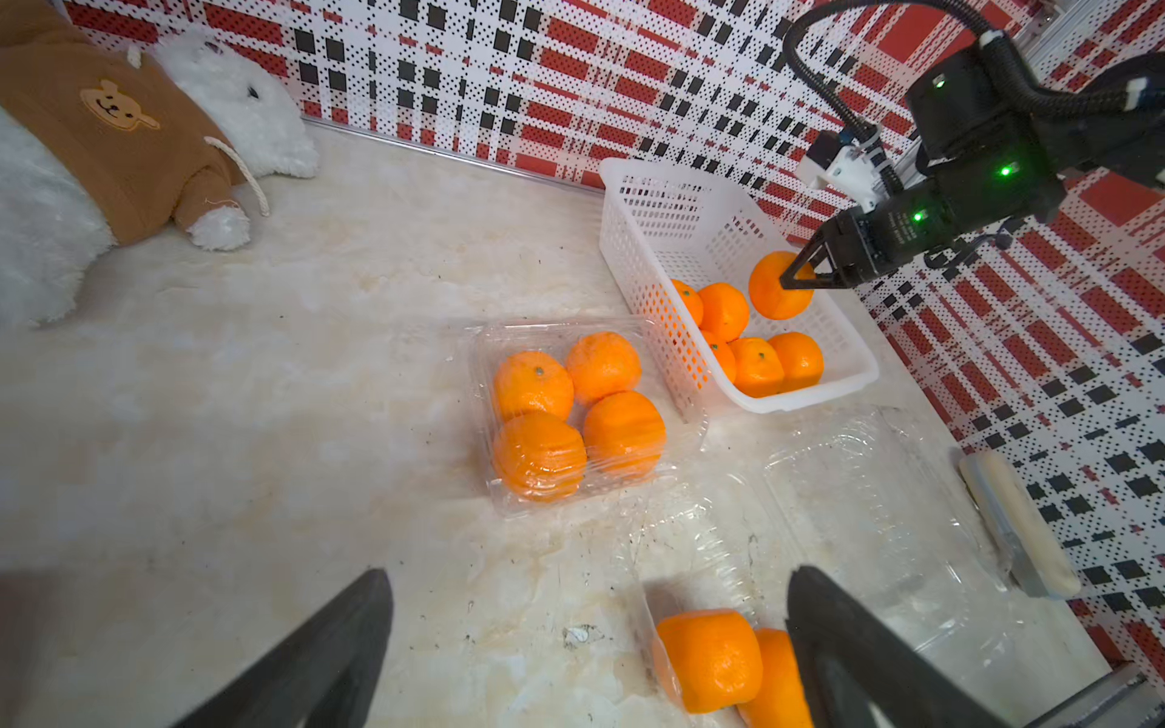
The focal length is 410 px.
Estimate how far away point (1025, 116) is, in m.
0.305
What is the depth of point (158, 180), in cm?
31.6
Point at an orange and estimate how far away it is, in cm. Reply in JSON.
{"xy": [772, 292], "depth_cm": 48.1}
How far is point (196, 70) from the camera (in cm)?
33.9
